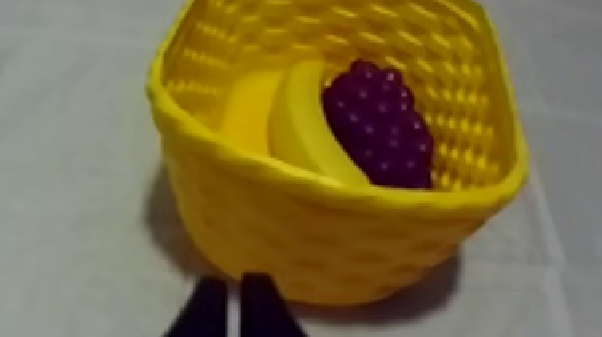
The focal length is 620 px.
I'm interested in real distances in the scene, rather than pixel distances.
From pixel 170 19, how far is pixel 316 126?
0.596 feet

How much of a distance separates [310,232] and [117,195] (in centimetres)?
13.9

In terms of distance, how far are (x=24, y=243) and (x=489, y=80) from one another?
0.910ft

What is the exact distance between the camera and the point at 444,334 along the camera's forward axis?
1.059 feet

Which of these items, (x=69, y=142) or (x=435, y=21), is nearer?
(x=69, y=142)

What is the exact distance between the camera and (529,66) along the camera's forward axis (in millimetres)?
538

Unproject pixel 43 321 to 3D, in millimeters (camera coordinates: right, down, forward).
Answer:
(-125, 76, 279)

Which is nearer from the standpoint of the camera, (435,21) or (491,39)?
(491,39)

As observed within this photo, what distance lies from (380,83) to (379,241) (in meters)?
0.154

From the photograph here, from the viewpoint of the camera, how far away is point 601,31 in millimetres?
639

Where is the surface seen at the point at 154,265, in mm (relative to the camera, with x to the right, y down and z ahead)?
(-76, 51, 316)

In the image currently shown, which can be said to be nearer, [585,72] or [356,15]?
[356,15]

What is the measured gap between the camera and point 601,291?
0.366 metres

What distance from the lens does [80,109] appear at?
387mm

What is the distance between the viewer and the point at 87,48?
43.3 cm

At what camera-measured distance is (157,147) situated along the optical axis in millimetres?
377

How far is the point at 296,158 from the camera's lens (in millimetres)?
354
